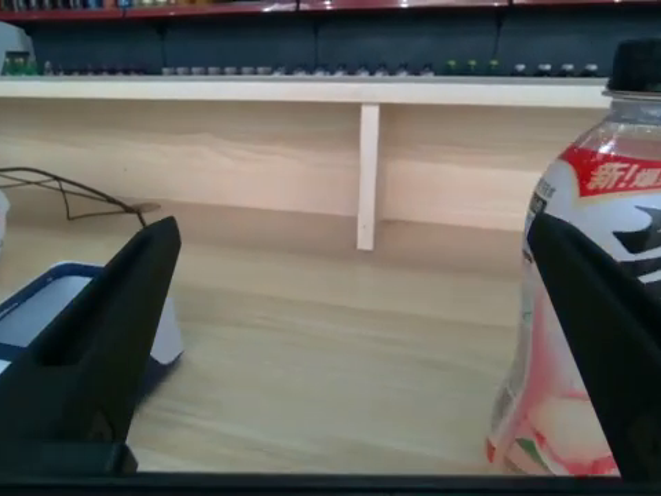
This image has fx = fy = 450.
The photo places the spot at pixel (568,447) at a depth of 0.182 m.
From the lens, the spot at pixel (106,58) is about 1.915 m away.
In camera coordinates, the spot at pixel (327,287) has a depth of 0.409 m.
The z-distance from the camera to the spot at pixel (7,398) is 0.066 m.
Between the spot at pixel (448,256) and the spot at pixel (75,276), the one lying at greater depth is the spot at pixel (448,256).
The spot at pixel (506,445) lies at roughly 0.207 m from the camera.
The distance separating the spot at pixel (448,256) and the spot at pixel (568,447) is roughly 0.282 m.
